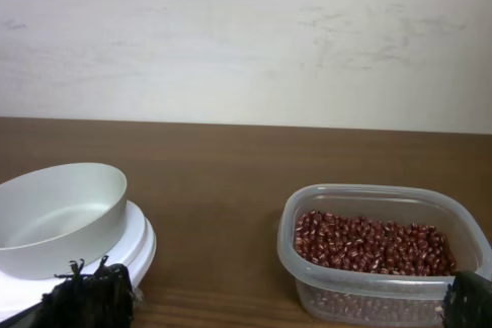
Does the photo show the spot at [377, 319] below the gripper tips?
Yes.
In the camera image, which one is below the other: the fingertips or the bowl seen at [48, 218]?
The fingertips appear below the bowl seen at [48, 218] in the camera image.
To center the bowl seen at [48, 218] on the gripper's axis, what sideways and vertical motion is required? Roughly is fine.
The gripper should go 9in left and 4in down.
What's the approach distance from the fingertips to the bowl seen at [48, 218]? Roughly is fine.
8in along the approach axis.
